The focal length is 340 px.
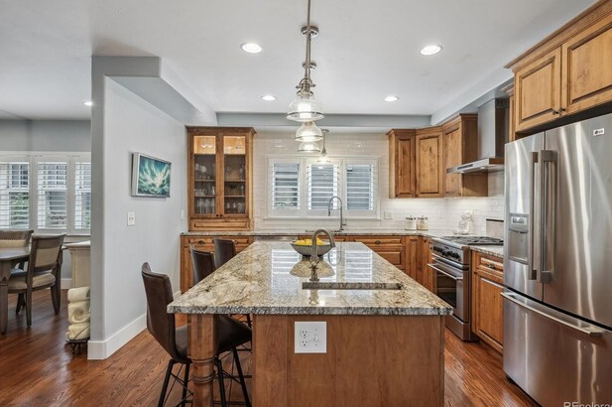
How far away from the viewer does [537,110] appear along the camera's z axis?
2.35 m

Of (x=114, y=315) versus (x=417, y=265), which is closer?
(x=114, y=315)

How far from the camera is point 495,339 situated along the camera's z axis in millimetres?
2877

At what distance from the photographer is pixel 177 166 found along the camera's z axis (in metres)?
4.64

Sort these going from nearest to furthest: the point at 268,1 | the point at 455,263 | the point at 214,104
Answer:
the point at 268,1 → the point at 455,263 → the point at 214,104

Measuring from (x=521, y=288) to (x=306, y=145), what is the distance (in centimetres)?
193

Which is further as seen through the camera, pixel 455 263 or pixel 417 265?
pixel 417 265

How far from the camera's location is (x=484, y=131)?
12.1ft

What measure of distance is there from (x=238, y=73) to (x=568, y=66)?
260 centimetres

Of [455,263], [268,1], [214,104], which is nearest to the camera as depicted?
[268,1]

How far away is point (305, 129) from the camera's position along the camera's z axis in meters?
2.70

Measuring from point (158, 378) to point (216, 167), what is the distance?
3.09 meters

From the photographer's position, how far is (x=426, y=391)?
1.41 m

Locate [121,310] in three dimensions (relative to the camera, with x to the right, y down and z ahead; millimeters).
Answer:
(-1727, 998, 3229)

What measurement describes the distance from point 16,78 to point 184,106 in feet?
5.43

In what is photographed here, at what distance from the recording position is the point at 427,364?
141 centimetres

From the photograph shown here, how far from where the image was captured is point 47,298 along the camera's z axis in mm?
4771

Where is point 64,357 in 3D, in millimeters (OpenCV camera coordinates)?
(-2064, 1321, 2960)

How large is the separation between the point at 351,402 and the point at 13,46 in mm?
3541

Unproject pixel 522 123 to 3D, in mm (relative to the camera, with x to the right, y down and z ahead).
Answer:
(1598, -590, 2506)

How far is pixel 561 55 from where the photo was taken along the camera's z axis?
2.12m

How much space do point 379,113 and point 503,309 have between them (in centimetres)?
302

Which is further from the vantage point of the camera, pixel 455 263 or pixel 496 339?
pixel 455 263
